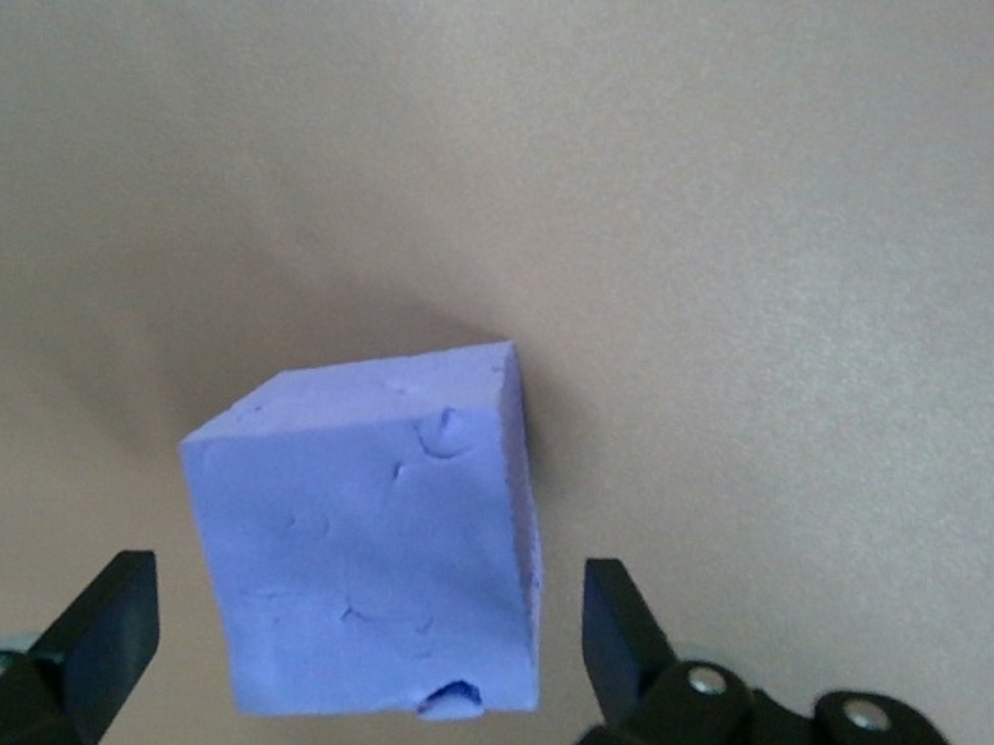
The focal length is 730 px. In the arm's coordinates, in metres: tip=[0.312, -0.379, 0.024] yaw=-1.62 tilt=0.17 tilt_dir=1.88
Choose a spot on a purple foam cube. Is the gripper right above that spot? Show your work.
Purple foam cube: pixel (365, 543)
Where the gripper would land: (372, 595)
Offset right in the image ~ 0.006 m
Offset up in the image ~ 0.025 m
Image right, in the arm's axes = (cos(yaw), sin(yaw)) = (cos(-1.62), sin(-1.62)) = (-0.049, -0.999)
Image up, in the arm's axes = (-sin(yaw), cos(yaw)) = (0.999, -0.049)
Move = offset right * image right + offset up * image up = 0.006 * (-0.049, -0.999) + 0.025 * (0.999, -0.049) = (0.025, -0.007) m
Goal = tip + move = (0.312, -0.379) + (0.025, -0.007) = (0.337, -0.386) m
Distance to move = sqrt(0.025**2 + (-0.007)**2) = 0.026 m
Lined up (within 0.02 m)? 0.026 >= 0.02, so no
